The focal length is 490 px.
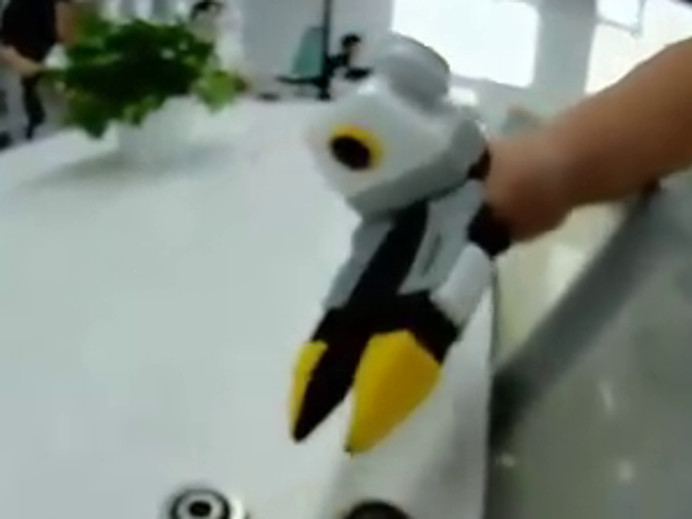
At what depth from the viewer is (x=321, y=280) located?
18.52 inches

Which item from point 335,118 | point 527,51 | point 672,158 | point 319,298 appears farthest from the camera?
point 527,51

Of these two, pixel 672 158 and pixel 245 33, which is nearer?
pixel 672 158

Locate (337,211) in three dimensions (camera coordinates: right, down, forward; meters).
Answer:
(-0.010, -0.066, 0.664)

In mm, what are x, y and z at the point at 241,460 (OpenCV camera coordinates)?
(-59, 113, 255)

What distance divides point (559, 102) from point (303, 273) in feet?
15.119

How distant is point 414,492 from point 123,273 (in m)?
0.351

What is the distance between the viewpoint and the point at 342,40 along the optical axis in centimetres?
415.7

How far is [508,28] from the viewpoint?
164.21 inches

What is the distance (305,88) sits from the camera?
2155 millimetres

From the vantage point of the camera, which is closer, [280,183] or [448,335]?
[448,335]

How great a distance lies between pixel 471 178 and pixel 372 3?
15.872 ft

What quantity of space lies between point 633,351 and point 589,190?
0.334 feet

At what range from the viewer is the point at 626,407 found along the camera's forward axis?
24.7cm

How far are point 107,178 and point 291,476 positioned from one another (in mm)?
696

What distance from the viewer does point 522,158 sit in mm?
270

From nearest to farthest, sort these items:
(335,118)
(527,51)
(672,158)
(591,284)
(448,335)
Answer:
(448,335) → (335,118) → (672,158) → (591,284) → (527,51)

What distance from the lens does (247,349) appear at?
35.4 centimetres

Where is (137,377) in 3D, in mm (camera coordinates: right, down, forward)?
(-145, 79, 312)

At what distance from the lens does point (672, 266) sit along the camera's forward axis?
25.5cm

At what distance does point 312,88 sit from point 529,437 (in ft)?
6.864

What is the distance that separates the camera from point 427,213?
24.4 cm

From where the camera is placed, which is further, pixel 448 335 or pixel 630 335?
pixel 630 335
